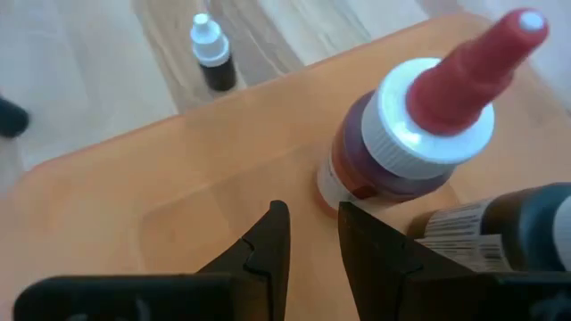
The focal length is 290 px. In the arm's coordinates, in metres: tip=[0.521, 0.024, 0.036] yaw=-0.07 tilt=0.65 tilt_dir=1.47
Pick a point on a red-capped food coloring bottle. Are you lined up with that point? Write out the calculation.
Red-capped food coloring bottle: at (417, 126)
Going straight down, the gripper lands at: (304, 223)
Error right in the image ≈ 0.017 m
Error up in the image ≈ 0.012 m
Image right, in the arm's axes = (cos(yaw), sin(yaw)) = (cos(-0.07), sin(-0.07)) = (0.998, -0.070)
Image up, in the arm's axes = (-sin(yaw), cos(yaw)) = (0.070, 0.998)
Move = error right · image right + error up · image up = 0.017 · (0.998, -0.070) + 0.012 · (0.070, 0.998) = (0.018, 0.011) m
Goal = tip + move = (0.521, 0.024) + (0.018, 0.011) = (0.539, 0.035) m
Length of the move = √(0.018² + 0.011²) = 0.021 m
Lined up (within 0.02 m)? 0.021 ≥ 0.02, so no
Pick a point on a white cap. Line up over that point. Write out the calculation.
White cap: at (211, 45)
Going straight down, the gripper lands at: (304, 223)
Error right in the image ≈ -0.047 m
Error up in the image ≈ 0.080 m
Image right, in the arm's axes = (cos(yaw), sin(yaw)) = (cos(-0.07), sin(-0.07)) = (0.998, -0.070)
Image up, in the arm's axes = (-sin(yaw), cos(yaw)) = (0.070, 0.998)
Move = error right · image right + error up · image up = -0.047 · (0.998, -0.070) + 0.080 · (0.070, 0.998) = (-0.041, 0.083) m
Goal = tip + move = (0.521, 0.024) + (-0.041, 0.083) = (0.480, 0.107) m
Length of the move = √((-0.041)² + 0.083²) = 0.093 m
Lined up before moving (within 0.02 m)? 0.093 ≥ 0.02, so no
